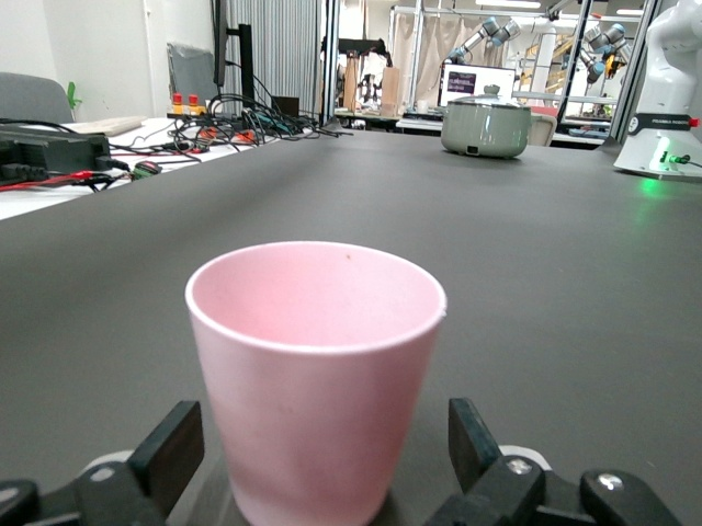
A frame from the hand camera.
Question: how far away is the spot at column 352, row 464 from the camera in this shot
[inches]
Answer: About 5 in.

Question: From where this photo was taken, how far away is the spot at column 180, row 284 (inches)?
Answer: Its depth is about 12 in.

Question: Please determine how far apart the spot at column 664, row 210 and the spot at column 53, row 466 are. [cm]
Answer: Around 82 cm.

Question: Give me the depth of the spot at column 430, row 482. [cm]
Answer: I'd say 16 cm.

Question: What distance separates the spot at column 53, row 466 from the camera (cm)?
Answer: Its depth is about 16 cm.

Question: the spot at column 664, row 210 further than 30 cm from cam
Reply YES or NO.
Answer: YES

